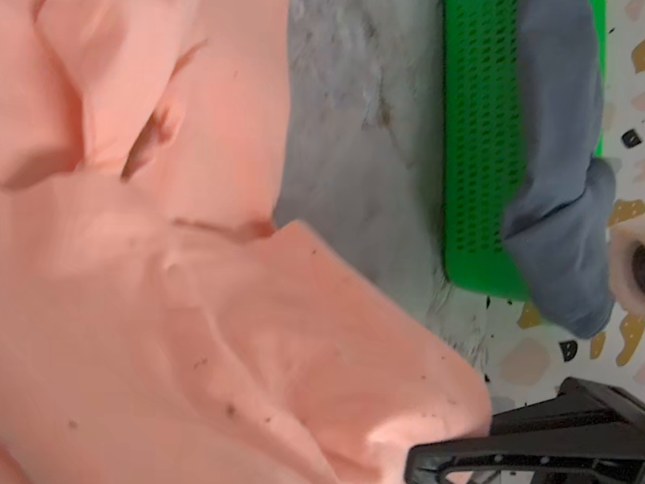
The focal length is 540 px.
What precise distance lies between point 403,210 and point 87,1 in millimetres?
337

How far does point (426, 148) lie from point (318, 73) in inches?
7.14

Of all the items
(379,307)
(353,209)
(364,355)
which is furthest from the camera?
(353,209)

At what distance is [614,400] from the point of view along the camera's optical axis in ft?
0.805

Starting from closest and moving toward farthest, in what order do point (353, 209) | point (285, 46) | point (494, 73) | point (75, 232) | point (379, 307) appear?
point (75, 232), point (379, 307), point (285, 46), point (353, 209), point (494, 73)

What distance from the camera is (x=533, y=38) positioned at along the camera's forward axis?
47.0 centimetres

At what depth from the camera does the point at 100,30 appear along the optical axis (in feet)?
0.655

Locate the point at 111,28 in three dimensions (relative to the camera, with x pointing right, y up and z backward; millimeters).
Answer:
(-79, 73, -201)

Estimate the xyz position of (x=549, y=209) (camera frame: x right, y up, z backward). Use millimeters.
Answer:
(169, 19, -466)

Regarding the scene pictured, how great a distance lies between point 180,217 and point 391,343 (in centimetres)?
11.2

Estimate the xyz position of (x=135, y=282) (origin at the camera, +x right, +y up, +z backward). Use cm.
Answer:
(-7.0, -1.4, -19.3)

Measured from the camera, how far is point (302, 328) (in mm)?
241

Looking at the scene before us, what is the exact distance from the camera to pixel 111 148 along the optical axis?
209 mm

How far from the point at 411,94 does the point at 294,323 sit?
316 millimetres

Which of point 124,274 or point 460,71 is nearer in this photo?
point 124,274

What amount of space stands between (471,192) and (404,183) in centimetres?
7.6

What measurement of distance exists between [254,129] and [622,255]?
0.179 meters

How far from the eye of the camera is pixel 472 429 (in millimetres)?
226

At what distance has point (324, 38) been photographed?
0.394 metres

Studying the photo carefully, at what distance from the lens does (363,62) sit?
1.435 feet

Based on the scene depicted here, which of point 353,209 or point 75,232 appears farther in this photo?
point 353,209

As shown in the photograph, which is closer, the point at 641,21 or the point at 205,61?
the point at 205,61

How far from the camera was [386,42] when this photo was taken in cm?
47.4
